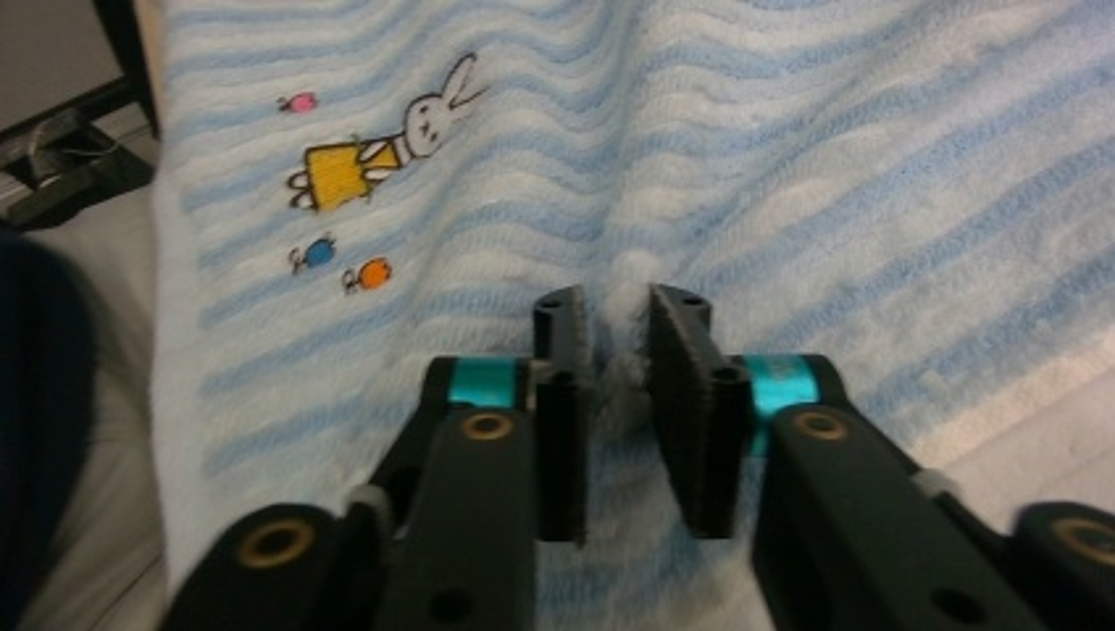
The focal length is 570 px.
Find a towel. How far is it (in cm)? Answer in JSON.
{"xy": [821, 161], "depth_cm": 10.3}
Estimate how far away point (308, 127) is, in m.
0.149
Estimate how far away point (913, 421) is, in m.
0.087
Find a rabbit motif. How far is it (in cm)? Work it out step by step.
Location: (351, 166)
Edge pixels: (293, 198), (479, 89)
Span in the image = sqrt((479 - 293)^2 + (198 - 89)^2) = 216 px
True span: about 5.3 cm
Depth = focal length * true span / span in the image = 570 * 5.3 / 216 = 14.0 cm
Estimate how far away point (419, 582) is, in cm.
4.7
